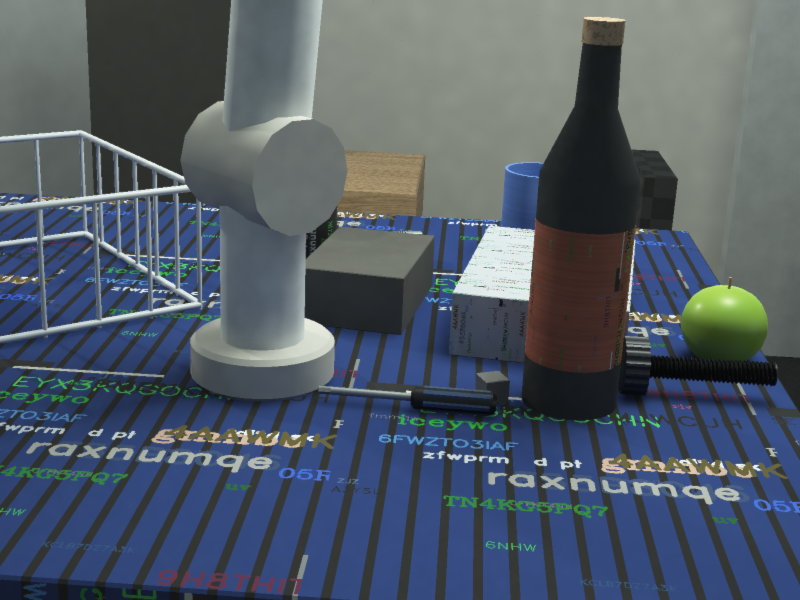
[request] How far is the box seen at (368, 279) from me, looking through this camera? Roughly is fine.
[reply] The box seen at (368, 279) sits about 107cm away.
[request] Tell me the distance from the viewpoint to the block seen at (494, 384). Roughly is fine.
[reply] Its depth is about 94cm.
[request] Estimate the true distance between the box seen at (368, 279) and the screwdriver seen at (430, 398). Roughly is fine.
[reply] ~19cm
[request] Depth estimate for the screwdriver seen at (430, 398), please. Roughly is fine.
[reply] 92cm.
